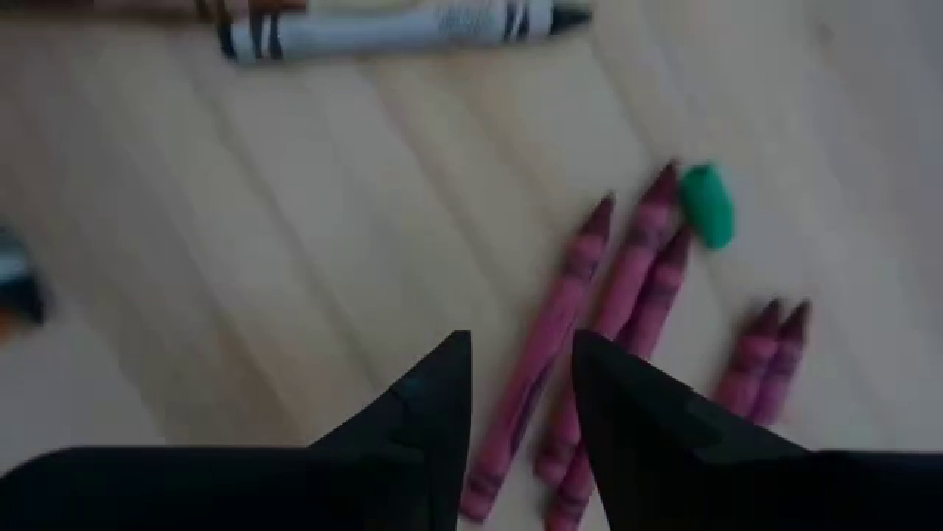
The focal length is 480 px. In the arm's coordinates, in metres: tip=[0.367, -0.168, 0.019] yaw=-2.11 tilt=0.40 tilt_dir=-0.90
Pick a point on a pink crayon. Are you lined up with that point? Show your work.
Pink crayon: at (551, 331)
Going straight down, the gripper lands at: (503, 337)
Gap right in the picture ~ 0.013 m
Gap up in the picture ~ 0.002 m
Picture right, in the arm's axes = (cos(yaw), sin(yaw)) = (cos(-2.11), sin(-2.11)) = (-0.513, -0.858)
Picture up, in the arm's axes = (-sin(yaw), cos(yaw)) = (0.858, -0.513)
Move = gap right * picture right + gap up * picture up = 0.013 * (-0.513, -0.858) + 0.002 * (0.858, -0.513) = (-0.005, -0.012) m
Target = tip + move = (0.367, -0.168) + (-0.005, -0.012) = (0.362, -0.180) m
Length of the move = sqrt((-0.005)**2 + (-0.012)**2) = 0.013 m
Lined up (within 0.02 m)? 0.013 < 0.02, so yes
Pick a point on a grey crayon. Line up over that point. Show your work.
Grey crayon: at (280, 36)
Going straight down, the gripper lands at: (503, 337)
Gap right in the picture ~ -0.058 m
Gap up in the picture ~ 0.075 m
Picture right, in the arm's axes = (cos(yaw), sin(yaw)) = (cos(-2.11), sin(-2.11)) = (-0.513, -0.858)
Picture up, in the arm's axes = (-sin(yaw), cos(yaw)) = (0.858, -0.513)
Move = gap right * picture right + gap up * picture up = -0.058 * (-0.513, -0.858) + 0.075 * (0.858, -0.513) = (0.094, 0.011) m
Target = tip + move = (0.367, -0.168) + (0.094, 0.011) = (0.461, -0.157) m
Length of the move = sqrt(0.094**2 + 0.011**2) = 0.095 m
Lined up already (within 0.02 m)? 0.095 >= 0.02, so no
